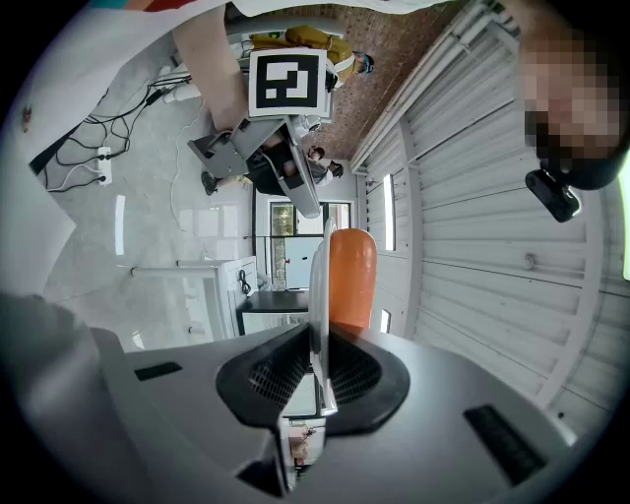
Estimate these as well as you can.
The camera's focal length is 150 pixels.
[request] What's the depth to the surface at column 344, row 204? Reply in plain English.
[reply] It's 13.0 feet away.
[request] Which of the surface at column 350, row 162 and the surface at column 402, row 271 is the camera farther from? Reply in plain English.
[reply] The surface at column 350, row 162, I'd say.
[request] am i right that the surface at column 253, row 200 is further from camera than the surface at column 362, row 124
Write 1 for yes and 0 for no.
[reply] 1
